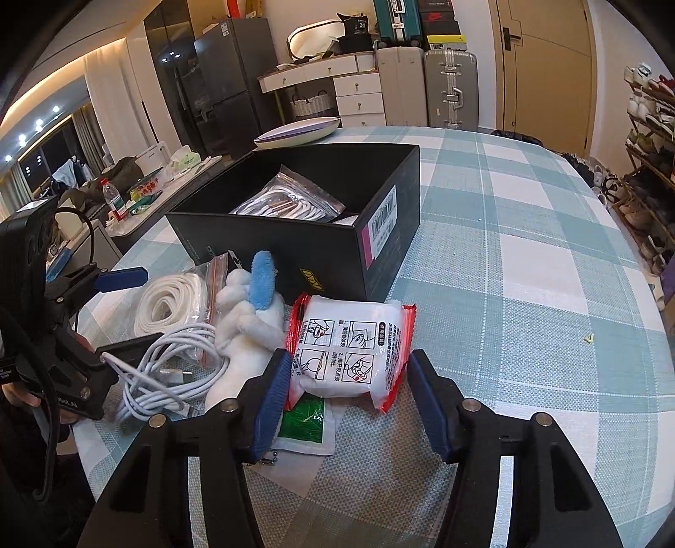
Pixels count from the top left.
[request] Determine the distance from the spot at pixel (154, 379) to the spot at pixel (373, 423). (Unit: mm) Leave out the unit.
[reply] 127
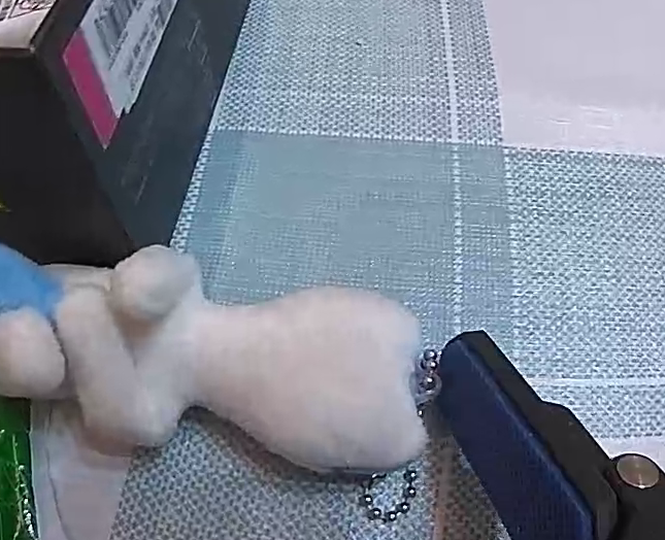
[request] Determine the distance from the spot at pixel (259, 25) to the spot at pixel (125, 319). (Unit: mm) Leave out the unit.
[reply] 112
